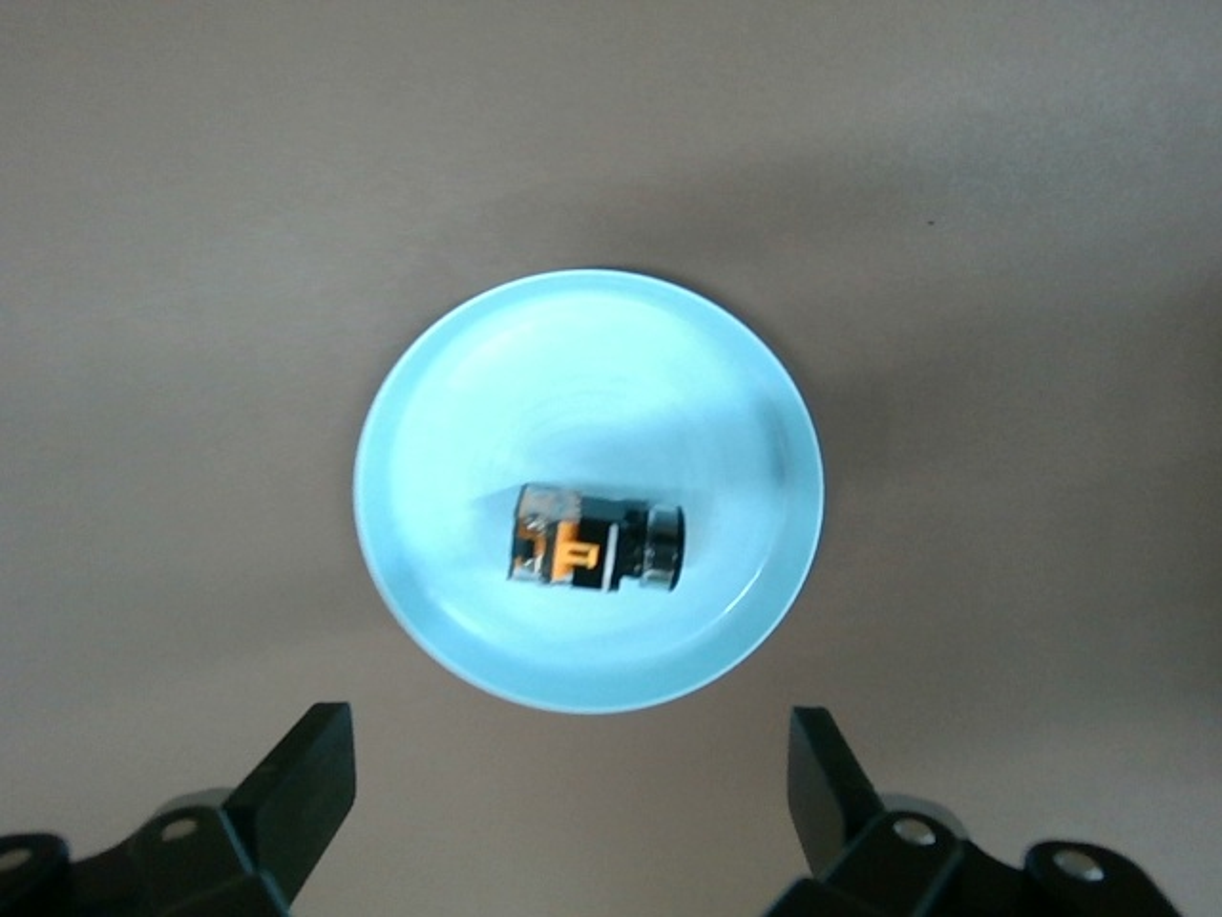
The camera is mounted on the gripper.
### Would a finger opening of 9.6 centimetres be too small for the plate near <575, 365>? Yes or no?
Yes.

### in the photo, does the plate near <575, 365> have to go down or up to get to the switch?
down

